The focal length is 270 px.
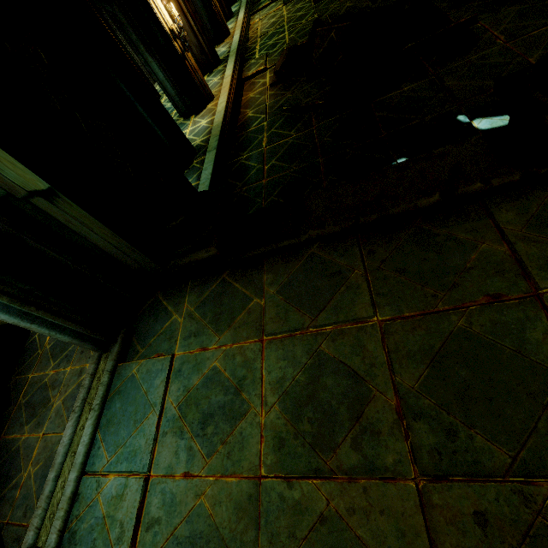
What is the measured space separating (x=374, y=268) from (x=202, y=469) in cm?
233

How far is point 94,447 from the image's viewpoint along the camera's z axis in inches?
111

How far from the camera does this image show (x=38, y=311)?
276 cm

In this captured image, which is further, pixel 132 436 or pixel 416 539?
pixel 132 436

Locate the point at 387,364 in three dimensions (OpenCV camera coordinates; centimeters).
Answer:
(89, 71, 215)

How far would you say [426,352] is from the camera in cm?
211

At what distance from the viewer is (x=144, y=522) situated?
2275mm

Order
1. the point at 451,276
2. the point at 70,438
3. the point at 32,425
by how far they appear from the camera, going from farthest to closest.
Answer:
the point at 32,425
the point at 70,438
the point at 451,276

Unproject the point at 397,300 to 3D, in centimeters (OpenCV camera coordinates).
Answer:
(107, 23, 238)

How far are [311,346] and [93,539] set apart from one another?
2.47 metres

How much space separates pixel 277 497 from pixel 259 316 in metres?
1.49

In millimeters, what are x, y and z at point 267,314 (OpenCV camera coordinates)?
(-66, 417, 2807)

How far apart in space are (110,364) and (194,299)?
1.27 m

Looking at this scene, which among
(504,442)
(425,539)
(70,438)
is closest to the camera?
(425,539)

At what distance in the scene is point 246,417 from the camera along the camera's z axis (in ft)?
7.83

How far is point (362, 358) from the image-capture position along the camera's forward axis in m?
2.25

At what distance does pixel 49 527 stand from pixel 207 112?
8985mm

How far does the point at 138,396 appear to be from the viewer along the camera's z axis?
9.67 ft

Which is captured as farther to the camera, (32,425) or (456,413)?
(32,425)

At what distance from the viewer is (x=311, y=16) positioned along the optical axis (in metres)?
9.39

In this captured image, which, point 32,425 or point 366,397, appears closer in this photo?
point 366,397

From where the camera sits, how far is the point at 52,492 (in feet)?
8.88

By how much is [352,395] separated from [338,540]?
0.86m
